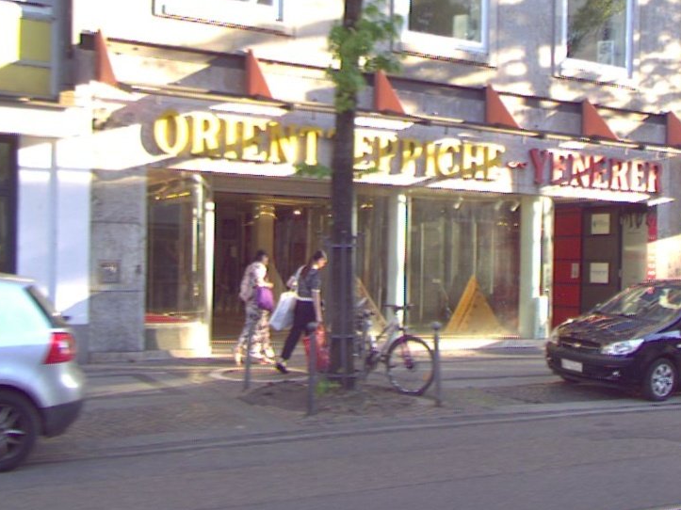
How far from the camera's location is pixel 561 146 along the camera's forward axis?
1756 centimetres

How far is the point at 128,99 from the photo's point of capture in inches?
528

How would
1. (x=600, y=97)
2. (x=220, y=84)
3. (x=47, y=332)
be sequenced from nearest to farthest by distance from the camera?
(x=47, y=332) → (x=220, y=84) → (x=600, y=97)

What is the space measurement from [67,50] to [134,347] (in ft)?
13.5

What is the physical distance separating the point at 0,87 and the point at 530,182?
9422mm

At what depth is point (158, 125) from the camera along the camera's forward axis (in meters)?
13.6

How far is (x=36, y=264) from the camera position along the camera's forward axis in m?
12.8

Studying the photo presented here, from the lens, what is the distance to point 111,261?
1331cm

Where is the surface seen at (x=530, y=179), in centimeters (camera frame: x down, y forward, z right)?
(-135, 1724, 353)

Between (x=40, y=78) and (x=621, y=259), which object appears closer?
(x=40, y=78)

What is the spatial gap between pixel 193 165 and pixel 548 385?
622 cm

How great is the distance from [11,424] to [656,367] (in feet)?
26.8

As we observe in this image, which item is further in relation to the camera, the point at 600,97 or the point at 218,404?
the point at 600,97

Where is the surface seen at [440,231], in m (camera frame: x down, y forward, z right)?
(-0.56, 23.36, 2.52)

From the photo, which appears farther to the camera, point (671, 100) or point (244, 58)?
point (671, 100)

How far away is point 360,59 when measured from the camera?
409 inches

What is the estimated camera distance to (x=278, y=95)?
13.3 metres

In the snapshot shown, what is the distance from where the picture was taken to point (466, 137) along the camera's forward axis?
647 inches

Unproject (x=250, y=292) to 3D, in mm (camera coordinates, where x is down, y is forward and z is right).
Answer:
(520, 13282, -1302)

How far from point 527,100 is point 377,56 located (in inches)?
301

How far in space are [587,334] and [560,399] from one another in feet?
4.22

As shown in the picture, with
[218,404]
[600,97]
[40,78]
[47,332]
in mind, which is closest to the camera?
[47,332]

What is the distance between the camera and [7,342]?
7.06 m
